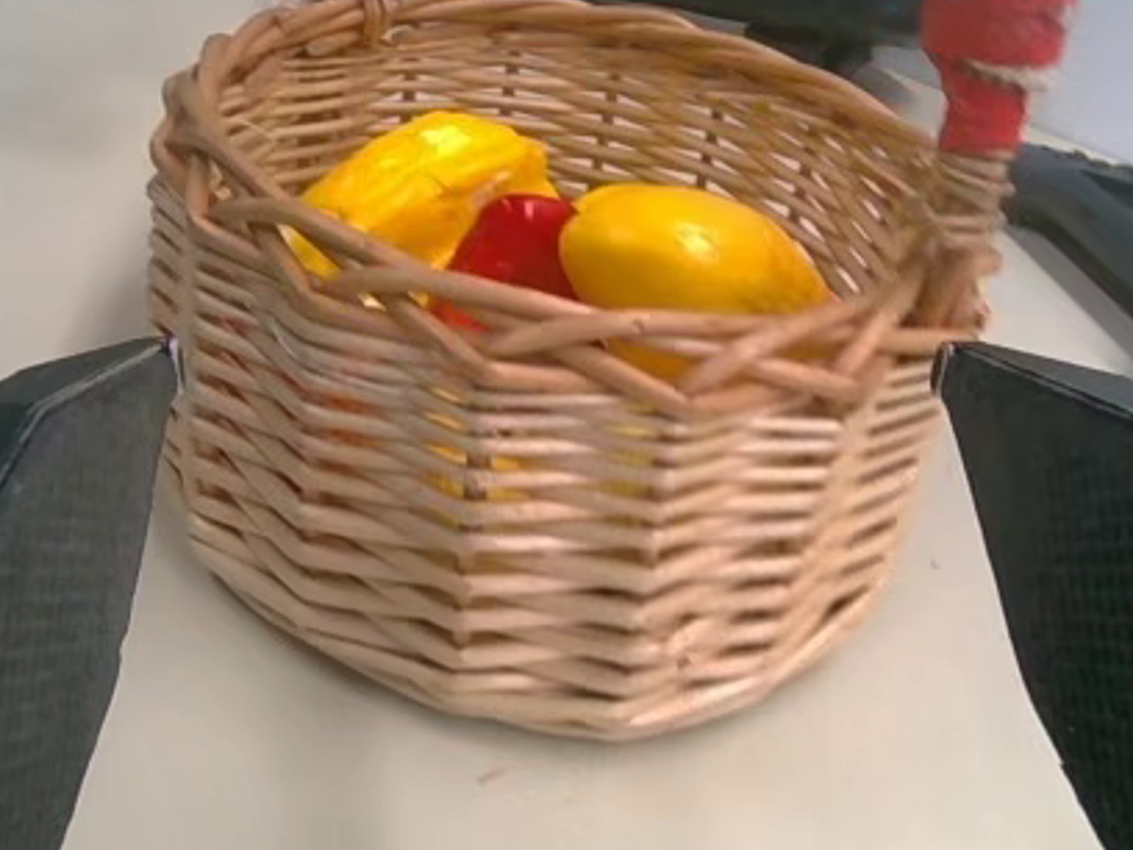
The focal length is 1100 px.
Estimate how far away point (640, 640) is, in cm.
20.2
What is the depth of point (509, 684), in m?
0.211
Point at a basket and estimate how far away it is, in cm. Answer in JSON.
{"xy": [554, 512], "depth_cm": 19.0}
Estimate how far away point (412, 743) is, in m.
0.220
